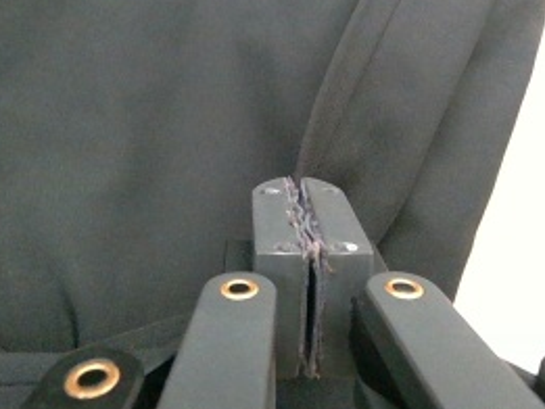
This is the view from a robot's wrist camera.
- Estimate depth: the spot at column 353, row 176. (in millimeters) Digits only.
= 150
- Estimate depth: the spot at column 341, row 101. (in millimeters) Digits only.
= 156
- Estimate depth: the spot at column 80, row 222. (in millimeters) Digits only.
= 151
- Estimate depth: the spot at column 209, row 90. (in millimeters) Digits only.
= 175
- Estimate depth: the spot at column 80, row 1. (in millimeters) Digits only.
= 182
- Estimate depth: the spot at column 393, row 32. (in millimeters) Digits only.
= 166
